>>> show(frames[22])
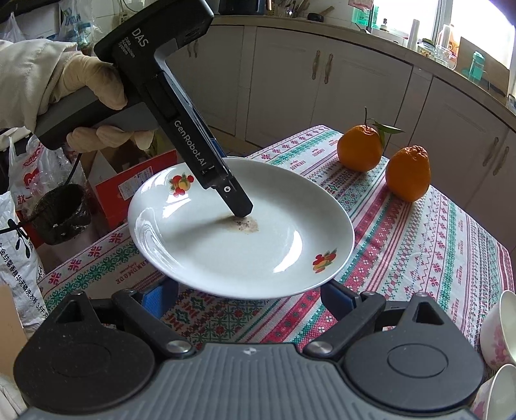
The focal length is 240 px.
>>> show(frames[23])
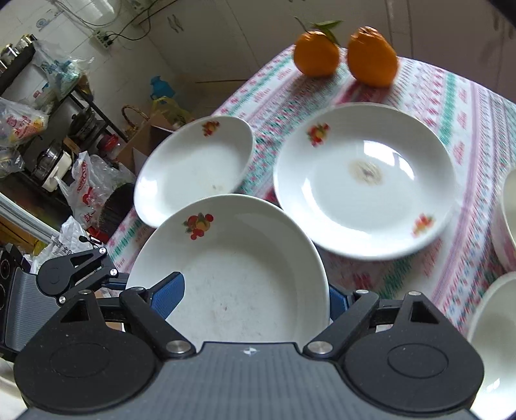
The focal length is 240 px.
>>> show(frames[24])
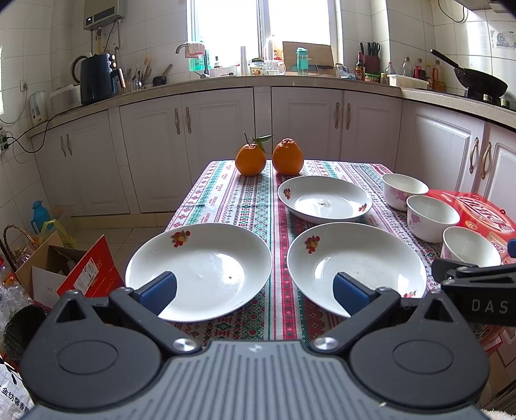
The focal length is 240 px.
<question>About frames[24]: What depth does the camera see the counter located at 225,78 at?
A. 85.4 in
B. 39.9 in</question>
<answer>B</answer>
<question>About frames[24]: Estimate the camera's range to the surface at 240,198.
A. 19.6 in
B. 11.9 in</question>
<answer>A</answer>
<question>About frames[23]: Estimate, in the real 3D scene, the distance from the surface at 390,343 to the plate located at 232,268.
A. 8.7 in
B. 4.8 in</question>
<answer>B</answer>
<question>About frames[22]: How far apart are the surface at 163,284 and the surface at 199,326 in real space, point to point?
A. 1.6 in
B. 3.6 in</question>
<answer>B</answer>
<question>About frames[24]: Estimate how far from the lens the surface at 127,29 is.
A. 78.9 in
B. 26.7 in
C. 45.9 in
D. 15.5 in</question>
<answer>C</answer>
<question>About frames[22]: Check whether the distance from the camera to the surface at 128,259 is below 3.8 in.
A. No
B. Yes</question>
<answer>A</answer>
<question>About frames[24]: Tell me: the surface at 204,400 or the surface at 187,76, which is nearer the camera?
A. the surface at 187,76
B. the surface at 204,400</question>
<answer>B</answer>
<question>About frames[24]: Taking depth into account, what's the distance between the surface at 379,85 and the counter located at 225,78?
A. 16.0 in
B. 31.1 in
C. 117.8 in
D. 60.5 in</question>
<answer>B</answer>
